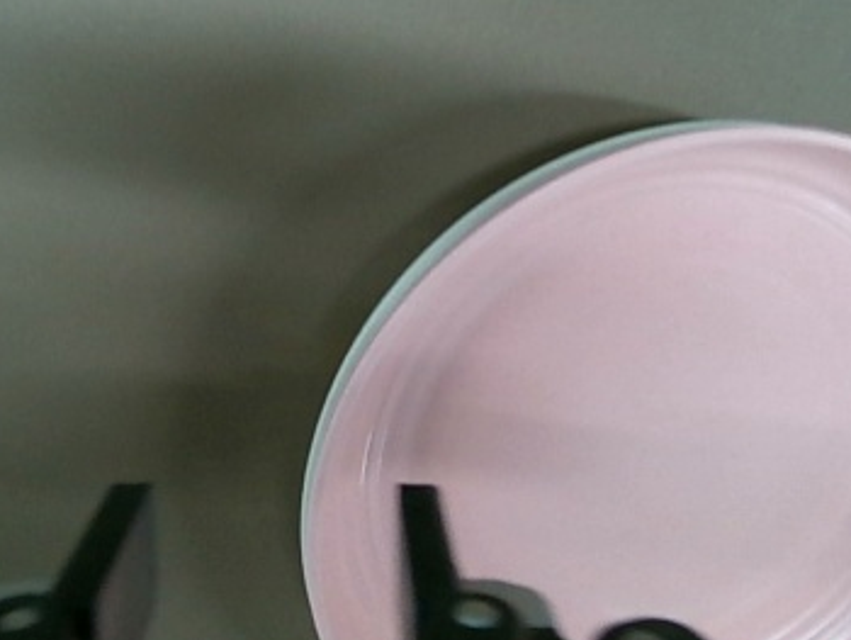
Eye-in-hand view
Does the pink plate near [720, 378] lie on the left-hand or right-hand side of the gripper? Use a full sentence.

Measured against the claw, the pink plate near [720, 378] lies right.

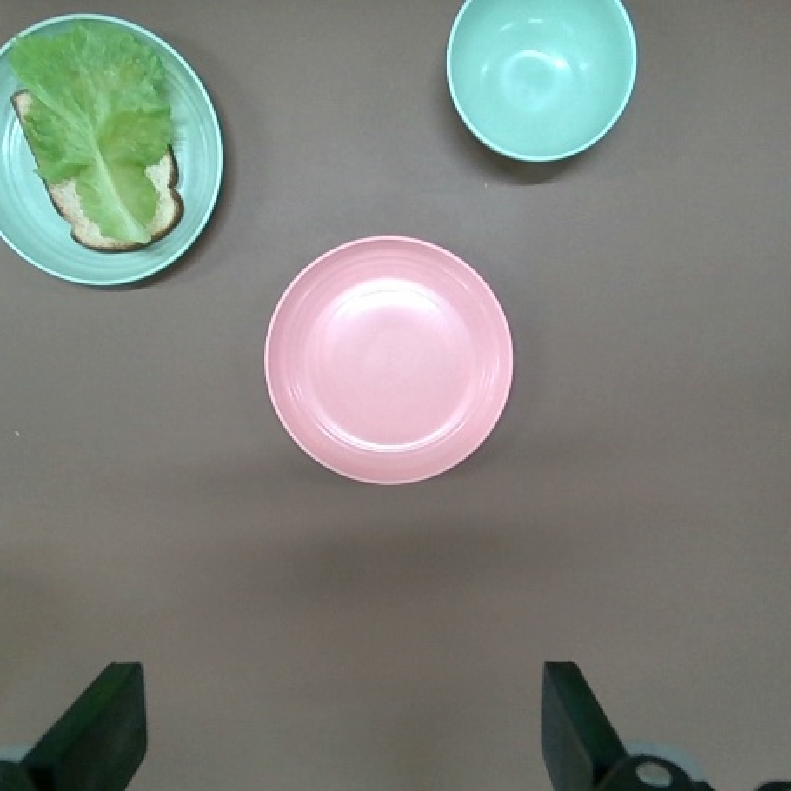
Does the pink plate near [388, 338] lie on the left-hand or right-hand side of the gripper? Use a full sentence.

Measured against the claw, the pink plate near [388, 338] lies right.

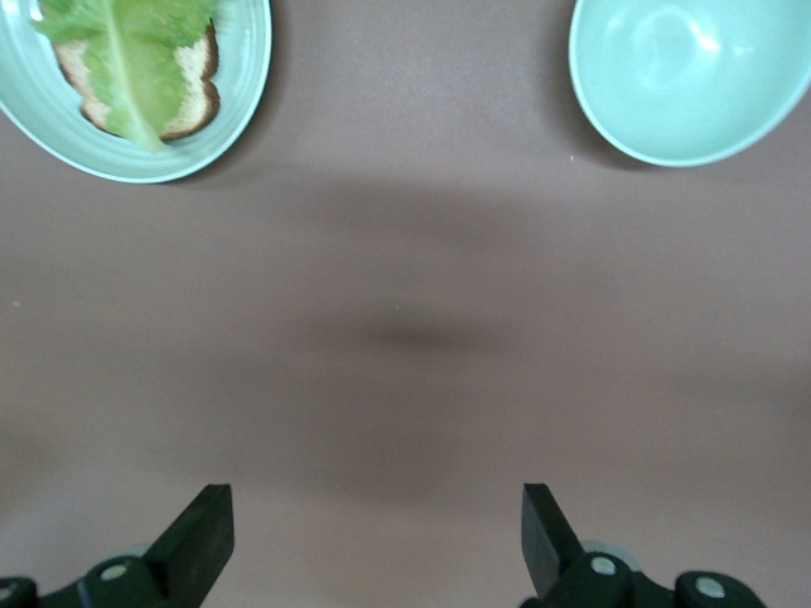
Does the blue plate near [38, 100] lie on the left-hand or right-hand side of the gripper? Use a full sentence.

Measured against the claw, the blue plate near [38, 100] lies left.

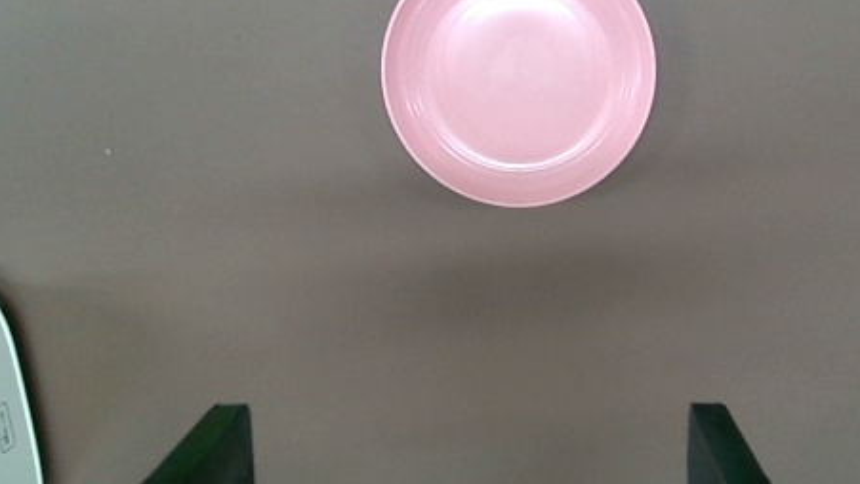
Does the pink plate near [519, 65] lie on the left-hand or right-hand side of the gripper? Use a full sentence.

Measured against the claw, the pink plate near [519, 65] lies right.

